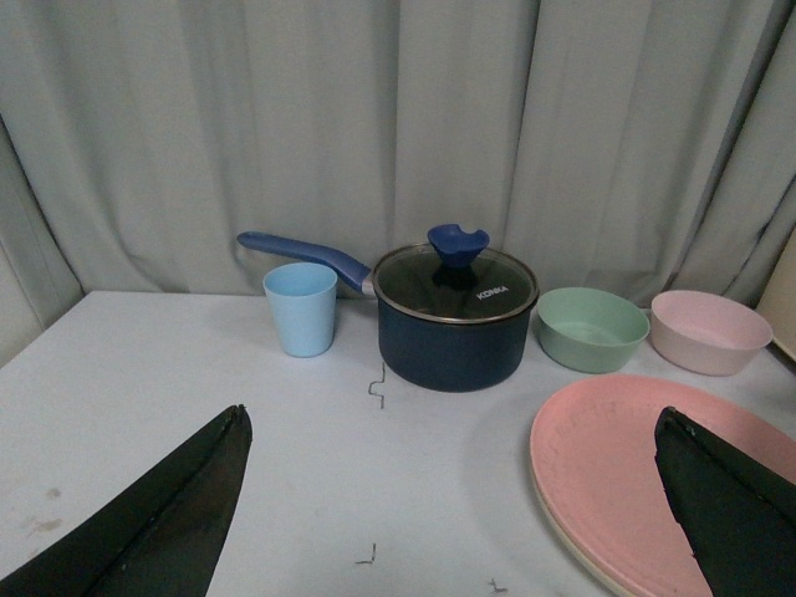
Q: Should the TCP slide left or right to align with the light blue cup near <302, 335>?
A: My answer: left.
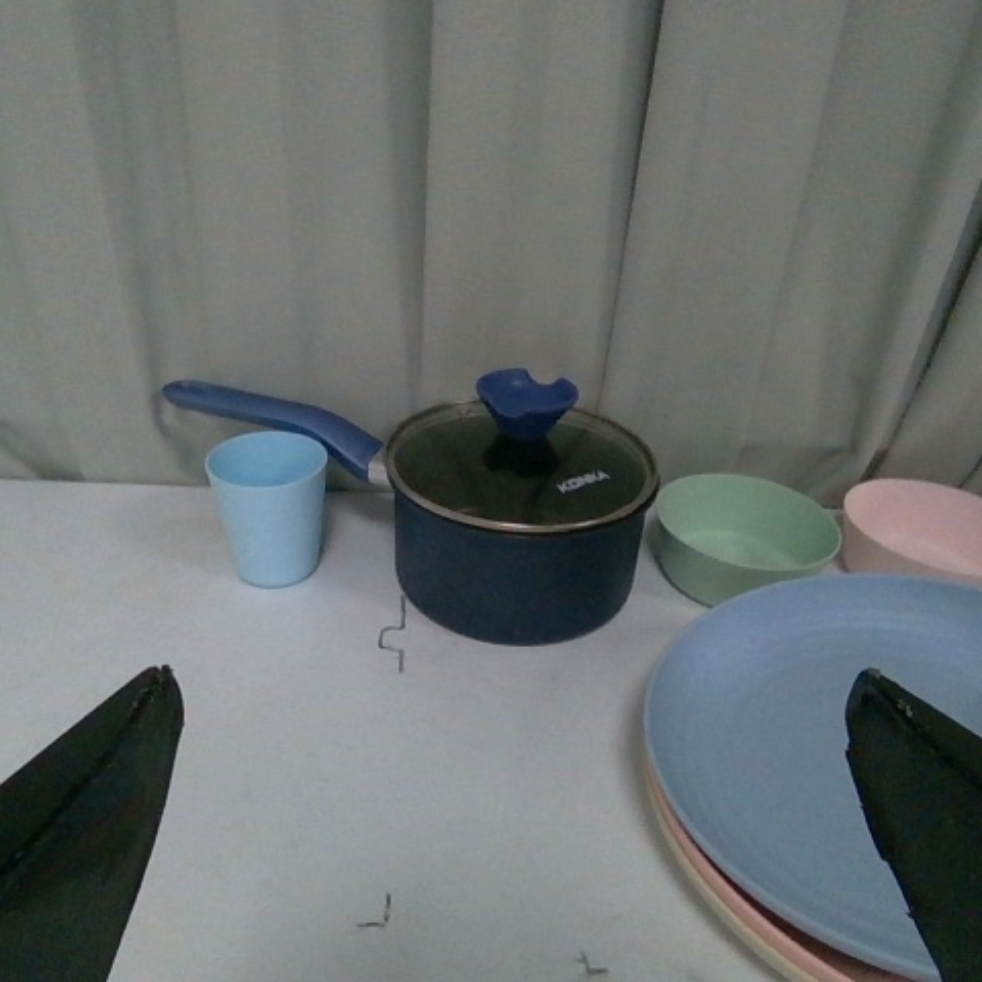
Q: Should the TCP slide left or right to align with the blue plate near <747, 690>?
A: My answer: right.
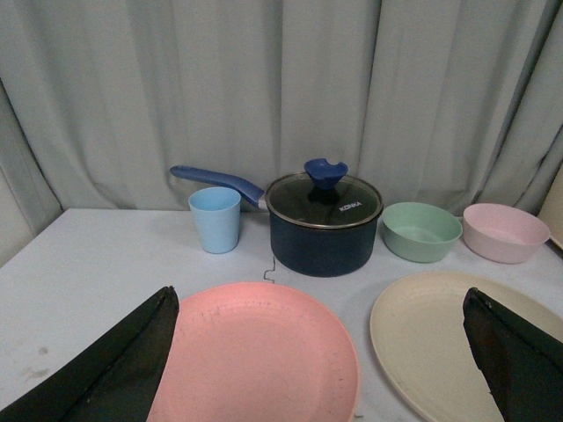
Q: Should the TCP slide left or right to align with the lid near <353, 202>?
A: My answer: right.
